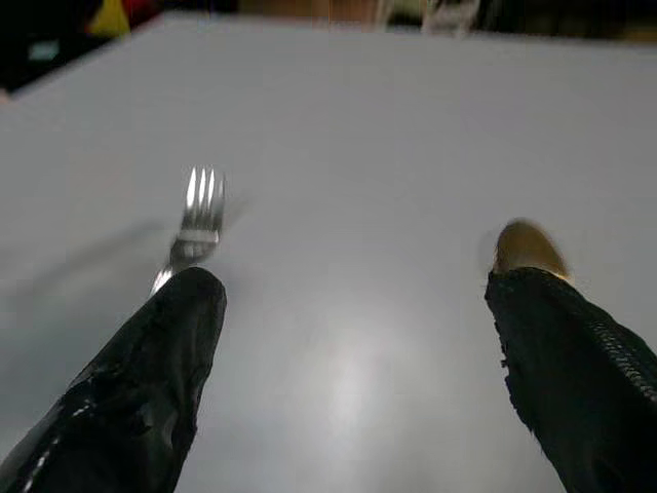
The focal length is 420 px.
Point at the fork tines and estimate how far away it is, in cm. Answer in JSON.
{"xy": [200, 209], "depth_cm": 24.9}
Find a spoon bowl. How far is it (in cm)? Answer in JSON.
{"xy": [526, 248], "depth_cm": 23.1}
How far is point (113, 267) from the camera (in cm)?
22.1
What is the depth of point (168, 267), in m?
0.224
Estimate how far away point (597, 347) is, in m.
0.069
